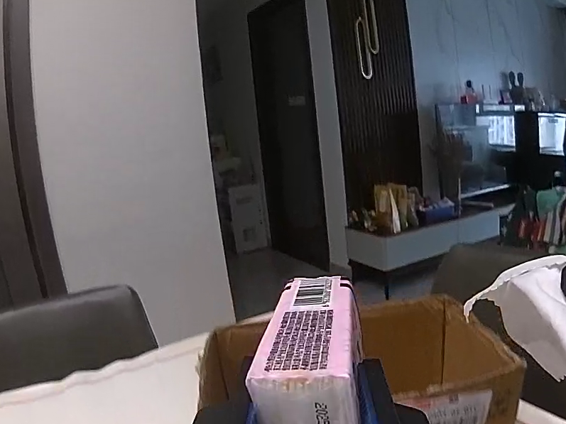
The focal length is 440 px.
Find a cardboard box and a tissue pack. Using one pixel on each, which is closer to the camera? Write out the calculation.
Cardboard box: at (431, 353), depth: about 42.6 cm
Tissue pack: at (301, 375), depth: about 9.4 cm
Depths: 9.4 < 42.6
Answer: tissue pack
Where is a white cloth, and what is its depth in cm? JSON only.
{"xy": [565, 340], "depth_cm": 13.4}
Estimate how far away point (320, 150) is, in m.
2.896
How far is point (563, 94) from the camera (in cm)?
384.1
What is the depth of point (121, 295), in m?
0.686
